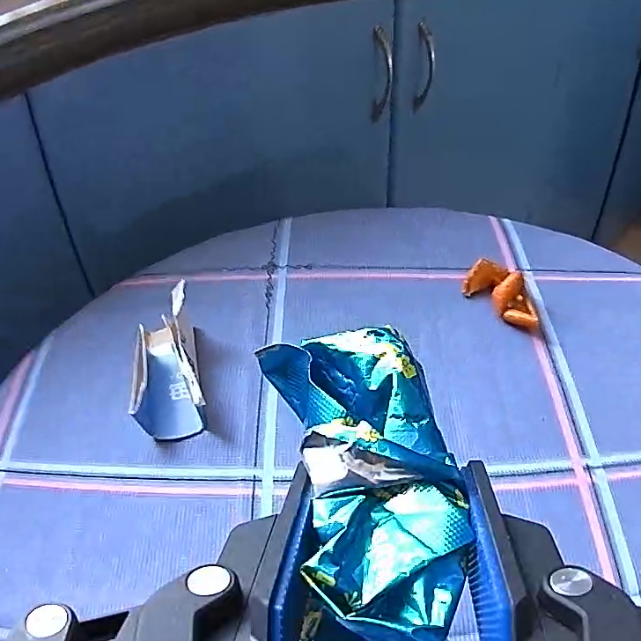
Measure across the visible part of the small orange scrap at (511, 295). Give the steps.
True span ≈ 5.1 cm
Edges: (470, 269), (536, 312)
Apparent span = sqrt((536 - 470)^2 + (312 - 269)^2) = 79 px
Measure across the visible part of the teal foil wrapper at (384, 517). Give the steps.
True span ≈ 2.9 cm
Edges: (314, 531), (467, 501)
Apparent span = sqrt((467 - 314)^2 + (531 - 501)^2) = 156 px
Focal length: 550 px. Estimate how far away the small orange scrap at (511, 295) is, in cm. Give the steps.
Distance = focal length * true span / apparent span = 550 * 5.1 / 79 = 35.5 cm
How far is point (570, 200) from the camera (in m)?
1.054
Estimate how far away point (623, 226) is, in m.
1.420
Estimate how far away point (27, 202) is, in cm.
34.1
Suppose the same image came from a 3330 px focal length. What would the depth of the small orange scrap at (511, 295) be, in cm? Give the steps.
Distance = focal length * true span / apparent span = 3330 * 5.1 / 79 = 215.0 cm
